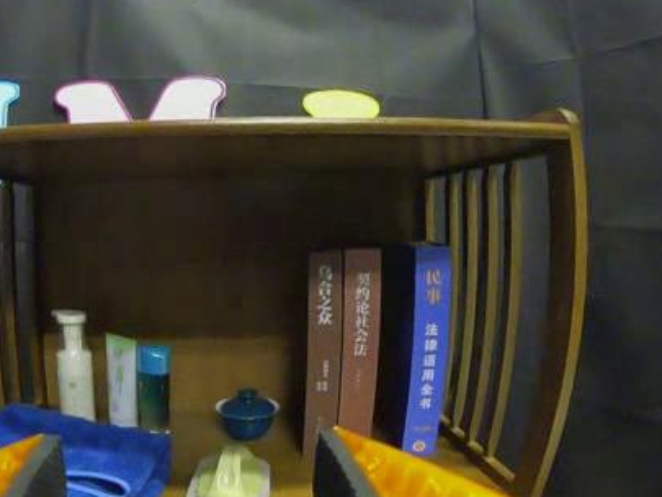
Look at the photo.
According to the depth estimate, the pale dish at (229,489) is 41.7 centimetres from the camera.
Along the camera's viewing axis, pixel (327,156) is 51.5 centimetres out.
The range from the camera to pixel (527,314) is 103.4 centimetres.
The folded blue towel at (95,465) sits 40.1 centimetres from the camera.
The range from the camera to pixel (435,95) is 115.3 centimetres.
